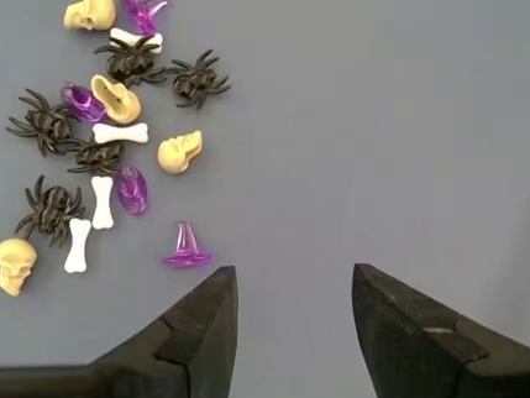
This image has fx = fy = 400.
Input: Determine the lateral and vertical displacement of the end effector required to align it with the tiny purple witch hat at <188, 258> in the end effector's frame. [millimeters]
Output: left by 42 millimeters; down by 27 millimeters
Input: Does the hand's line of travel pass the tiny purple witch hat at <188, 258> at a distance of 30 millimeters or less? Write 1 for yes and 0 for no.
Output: 0
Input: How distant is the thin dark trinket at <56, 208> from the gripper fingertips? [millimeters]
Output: 132 millimeters
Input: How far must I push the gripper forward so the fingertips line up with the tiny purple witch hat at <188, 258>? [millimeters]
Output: 77 millimeters
